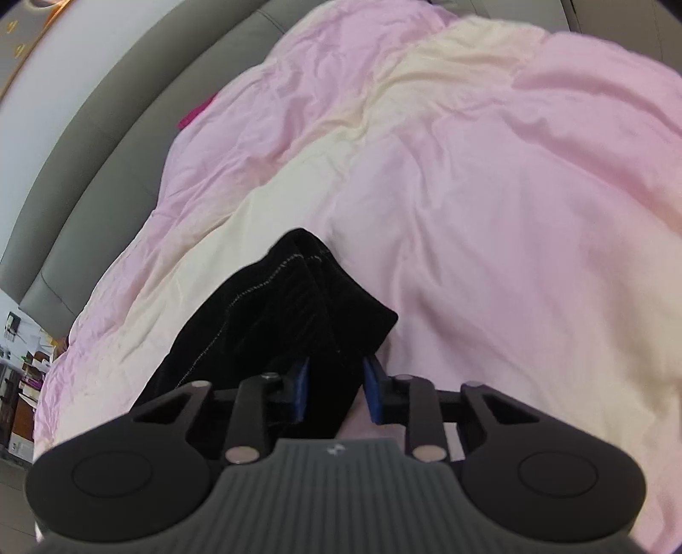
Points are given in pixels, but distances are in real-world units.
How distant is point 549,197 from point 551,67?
7.49 inches

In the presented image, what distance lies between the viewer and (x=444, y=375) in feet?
0.580

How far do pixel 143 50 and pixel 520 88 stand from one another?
1.093 metres

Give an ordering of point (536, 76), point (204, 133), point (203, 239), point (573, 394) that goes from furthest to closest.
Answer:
point (204, 133), point (203, 239), point (536, 76), point (573, 394)

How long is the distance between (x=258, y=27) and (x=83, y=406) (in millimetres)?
1125

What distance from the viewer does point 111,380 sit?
443mm

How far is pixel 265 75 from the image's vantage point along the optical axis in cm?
57.7

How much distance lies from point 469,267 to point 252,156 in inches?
16.48

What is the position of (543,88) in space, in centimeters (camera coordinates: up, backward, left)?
(20.6, -23.2, -21.1)

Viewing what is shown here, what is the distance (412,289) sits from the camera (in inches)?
8.68

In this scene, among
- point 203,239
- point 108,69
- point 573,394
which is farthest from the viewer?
point 108,69

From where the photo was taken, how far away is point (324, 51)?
0.533 m

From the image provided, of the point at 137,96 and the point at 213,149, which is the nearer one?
the point at 213,149

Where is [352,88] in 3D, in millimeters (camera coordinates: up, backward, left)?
(338, -466, -22)

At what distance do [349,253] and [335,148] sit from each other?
0.624ft

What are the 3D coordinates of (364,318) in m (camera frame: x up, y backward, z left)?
(-0.015, -0.162, -0.013)

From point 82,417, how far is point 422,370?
70.1 centimetres

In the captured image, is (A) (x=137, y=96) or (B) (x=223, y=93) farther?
(A) (x=137, y=96)

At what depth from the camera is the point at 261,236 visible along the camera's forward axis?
0.371 metres

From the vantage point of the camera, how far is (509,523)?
3.7 centimetres

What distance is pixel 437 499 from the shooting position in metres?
0.044

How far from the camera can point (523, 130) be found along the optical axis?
23.1 centimetres

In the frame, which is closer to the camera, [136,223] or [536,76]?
[536,76]
